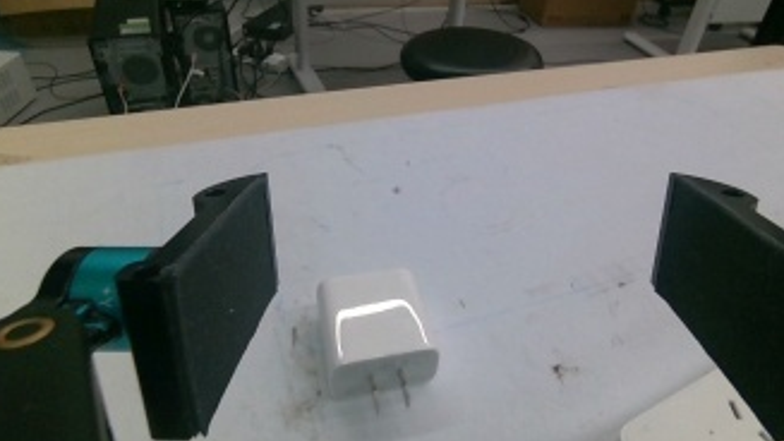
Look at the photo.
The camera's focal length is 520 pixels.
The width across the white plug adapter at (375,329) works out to 0.044m.
